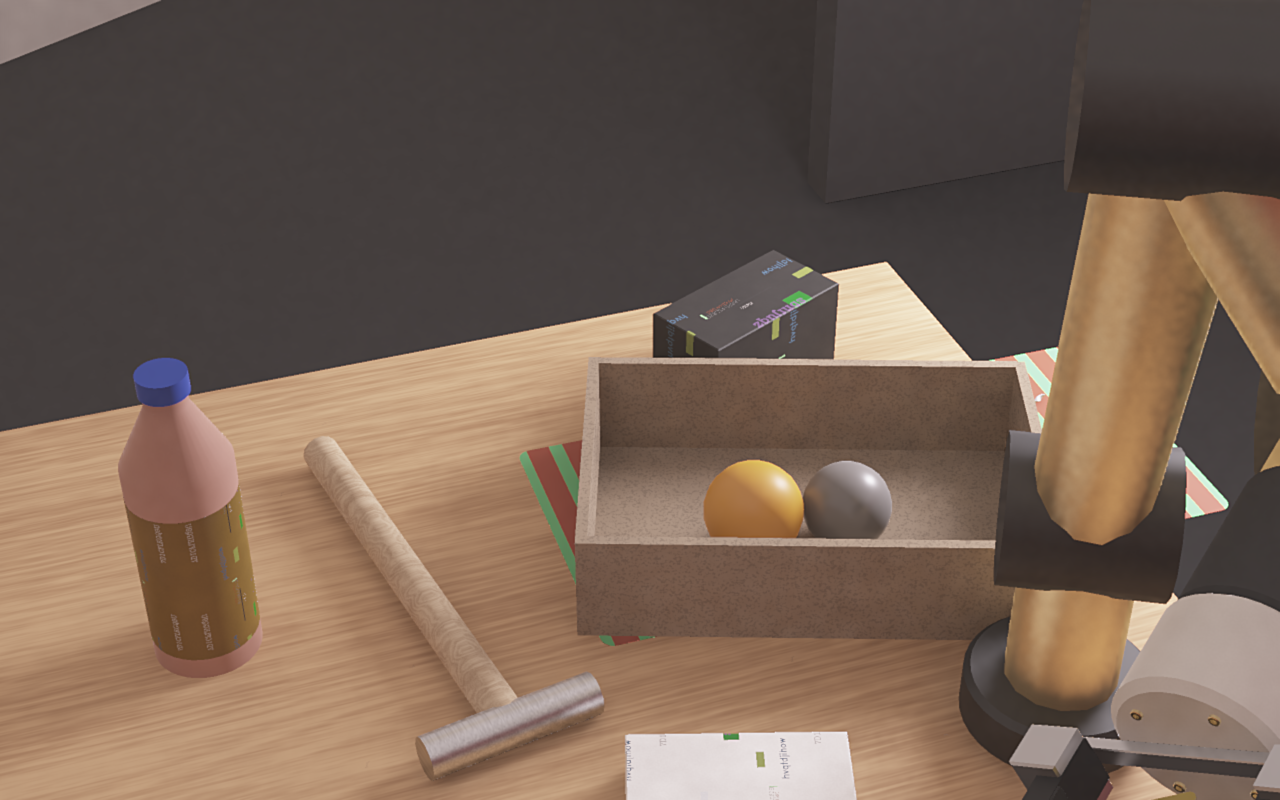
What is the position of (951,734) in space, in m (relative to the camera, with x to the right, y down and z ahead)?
(0.184, 0.198, 1.135)

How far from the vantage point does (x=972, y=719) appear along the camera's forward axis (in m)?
1.12

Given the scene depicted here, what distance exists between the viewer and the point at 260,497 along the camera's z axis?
1.32m

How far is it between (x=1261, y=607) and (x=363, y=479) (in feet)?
2.44

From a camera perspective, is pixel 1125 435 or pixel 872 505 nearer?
pixel 1125 435

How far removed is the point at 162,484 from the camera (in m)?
1.09

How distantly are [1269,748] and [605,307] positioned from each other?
7.837 ft

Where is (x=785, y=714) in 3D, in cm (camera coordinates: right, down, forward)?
(8.7, 18.8, 114.9)

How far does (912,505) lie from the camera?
130.6cm

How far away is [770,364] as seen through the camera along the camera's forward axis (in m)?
1.32

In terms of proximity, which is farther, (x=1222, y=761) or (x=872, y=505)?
(x=872, y=505)

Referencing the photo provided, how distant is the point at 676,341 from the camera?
1358mm

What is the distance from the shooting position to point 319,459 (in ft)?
4.32

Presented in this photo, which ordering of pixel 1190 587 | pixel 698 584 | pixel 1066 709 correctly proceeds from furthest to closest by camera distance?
pixel 698 584, pixel 1066 709, pixel 1190 587

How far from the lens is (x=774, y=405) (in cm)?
133.6

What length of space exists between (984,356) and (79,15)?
6.687 feet

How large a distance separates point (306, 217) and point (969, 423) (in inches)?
84.06
